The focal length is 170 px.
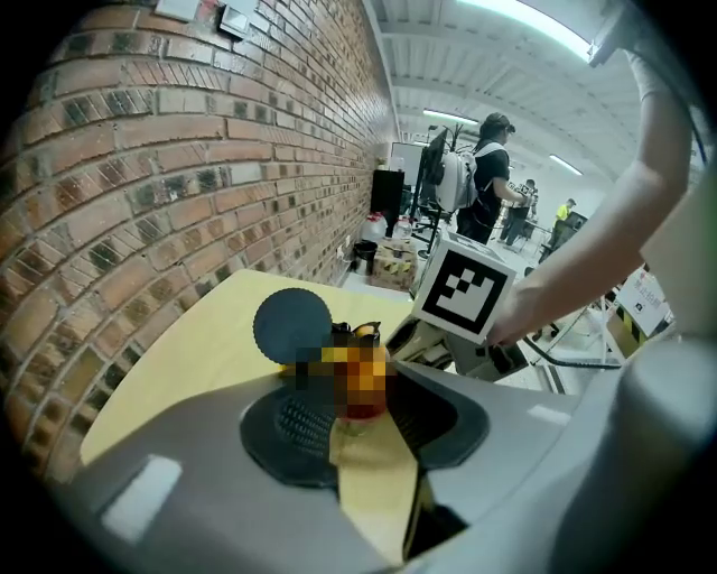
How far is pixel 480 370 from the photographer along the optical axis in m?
0.13

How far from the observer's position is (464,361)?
125mm

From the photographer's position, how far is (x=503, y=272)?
101 mm

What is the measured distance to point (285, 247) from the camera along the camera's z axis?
64.6 cm

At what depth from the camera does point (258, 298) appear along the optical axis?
1.138 feet

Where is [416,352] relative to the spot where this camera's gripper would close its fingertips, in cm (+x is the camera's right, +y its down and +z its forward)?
(4.6, 1.6, 4.4)

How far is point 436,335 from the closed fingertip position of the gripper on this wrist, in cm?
6.7

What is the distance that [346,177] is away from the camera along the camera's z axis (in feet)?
3.73

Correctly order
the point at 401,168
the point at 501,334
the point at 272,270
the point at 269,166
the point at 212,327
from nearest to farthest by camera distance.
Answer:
the point at 501,334 → the point at 212,327 → the point at 269,166 → the point at 272,270 → the point at 401,168

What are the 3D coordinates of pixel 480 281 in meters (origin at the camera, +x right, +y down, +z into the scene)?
(0.086, 0.001, 0.108)

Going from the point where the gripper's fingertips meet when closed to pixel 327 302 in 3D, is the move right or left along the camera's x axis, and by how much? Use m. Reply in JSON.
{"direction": "left", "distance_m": 0.080}

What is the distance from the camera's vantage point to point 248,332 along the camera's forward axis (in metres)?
0.27

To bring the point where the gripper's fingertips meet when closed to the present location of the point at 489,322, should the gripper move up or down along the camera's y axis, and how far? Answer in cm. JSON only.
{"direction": "up", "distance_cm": 2.2}

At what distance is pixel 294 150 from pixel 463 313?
0.74 m

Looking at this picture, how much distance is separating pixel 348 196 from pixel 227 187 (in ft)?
3.55

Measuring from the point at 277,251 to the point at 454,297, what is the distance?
0.64m

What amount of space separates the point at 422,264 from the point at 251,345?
6.944 feet

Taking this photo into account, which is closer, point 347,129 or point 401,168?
point 347,129

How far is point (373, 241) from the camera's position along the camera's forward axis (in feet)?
6.24

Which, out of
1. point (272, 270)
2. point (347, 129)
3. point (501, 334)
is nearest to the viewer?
point (501, 334)

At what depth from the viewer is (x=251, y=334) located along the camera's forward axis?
26.9cm

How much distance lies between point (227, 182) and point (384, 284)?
4.642 feet

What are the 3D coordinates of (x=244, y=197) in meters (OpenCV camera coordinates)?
(-0.328, -0.235, 0.395)

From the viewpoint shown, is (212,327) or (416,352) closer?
(416,352)

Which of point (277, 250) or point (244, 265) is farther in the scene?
point (277, 250)

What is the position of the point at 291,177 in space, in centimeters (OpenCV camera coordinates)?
(-26.9, -40.1, 57.0)

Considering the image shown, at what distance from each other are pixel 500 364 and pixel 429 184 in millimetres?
2710
